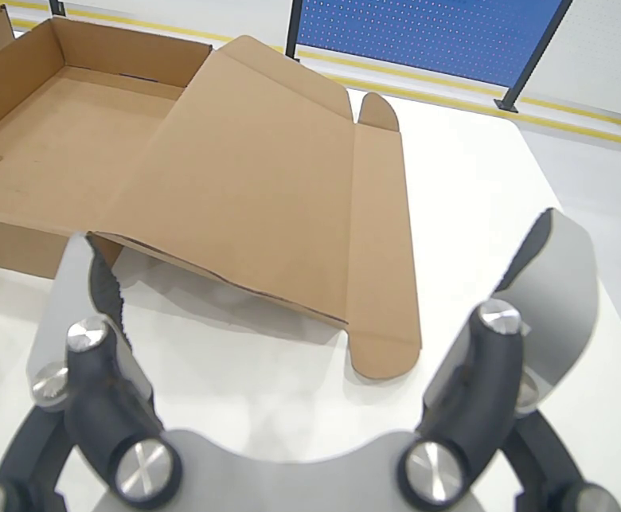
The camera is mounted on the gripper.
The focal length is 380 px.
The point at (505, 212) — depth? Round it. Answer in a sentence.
From the lens, the point at (505, 212) is about 0.45 meters away.
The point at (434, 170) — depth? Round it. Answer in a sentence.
From the lens, the point at (434, 170) is about 0.47 meters away.
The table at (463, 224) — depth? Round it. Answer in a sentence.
From the lens, the table at (463, 224) is about 0.42 meters away.
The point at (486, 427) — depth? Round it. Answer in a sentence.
From the lens, the point at (486, 427) is about 0.07 meters away.
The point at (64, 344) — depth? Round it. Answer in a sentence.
From the lens, the point at (64, 344) is about 0.08 meters away.
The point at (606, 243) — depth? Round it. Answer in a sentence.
From the lens, the point at (606, 243) is about 1.76 meters away.
